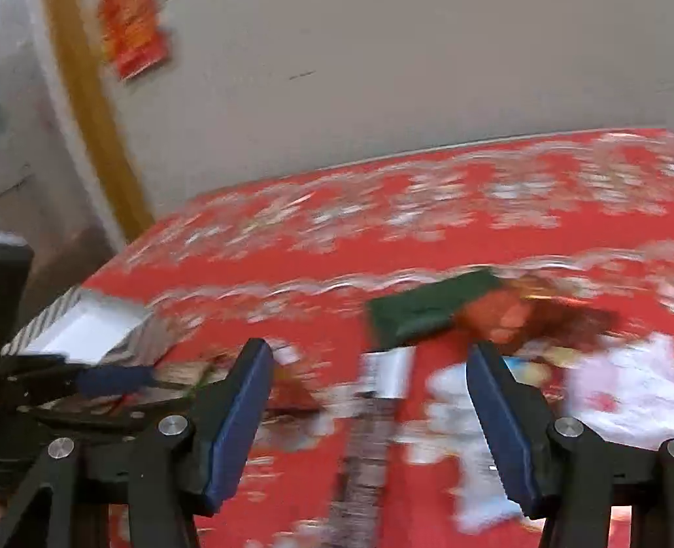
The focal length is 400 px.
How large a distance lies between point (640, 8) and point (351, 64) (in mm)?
446

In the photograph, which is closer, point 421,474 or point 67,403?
point 421,474

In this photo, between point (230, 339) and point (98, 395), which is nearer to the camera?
point (98, 395)

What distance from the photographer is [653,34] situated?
35.3cm

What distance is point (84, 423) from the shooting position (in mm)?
155

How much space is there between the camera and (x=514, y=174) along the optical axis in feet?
1.332

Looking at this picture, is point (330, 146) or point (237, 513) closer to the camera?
point (237, 513)

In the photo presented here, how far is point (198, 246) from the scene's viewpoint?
1.651 feet

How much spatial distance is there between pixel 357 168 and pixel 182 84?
38.5 cm

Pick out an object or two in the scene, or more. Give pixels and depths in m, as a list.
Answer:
- blurred bar [367,453]: 0.175 m

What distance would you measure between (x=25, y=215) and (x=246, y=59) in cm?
51.7

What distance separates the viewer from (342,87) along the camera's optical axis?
571mm

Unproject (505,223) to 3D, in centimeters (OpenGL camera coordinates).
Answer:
(14.7, 4.3, -32.7)

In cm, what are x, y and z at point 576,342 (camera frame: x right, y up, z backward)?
(12.7, -3.8, -18.5)

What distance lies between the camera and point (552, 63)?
0.442m

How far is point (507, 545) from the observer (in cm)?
12.3

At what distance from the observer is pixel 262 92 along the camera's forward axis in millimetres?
617

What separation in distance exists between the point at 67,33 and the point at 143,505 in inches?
37.18
